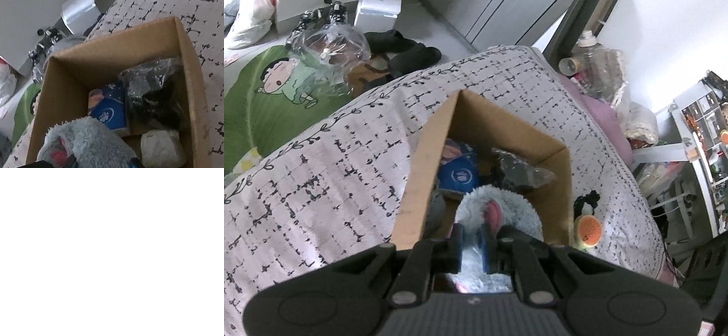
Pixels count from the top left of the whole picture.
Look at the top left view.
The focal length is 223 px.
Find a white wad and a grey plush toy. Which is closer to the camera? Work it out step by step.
White wad: pixel (163, 149), depth ≈ 20.8 cm
Grey plush toy: pixel (98, 149), depth ≈ 13.1 cm
Compare the depths: 13.1 < 20.8
Closer: grey plush toy
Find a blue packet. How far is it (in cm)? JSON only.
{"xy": [108, 108], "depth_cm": 26.1}
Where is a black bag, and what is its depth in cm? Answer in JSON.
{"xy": [154, 94], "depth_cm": 20.8}
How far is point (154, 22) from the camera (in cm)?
19.7
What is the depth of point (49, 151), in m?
0.153
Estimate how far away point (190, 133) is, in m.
0.219
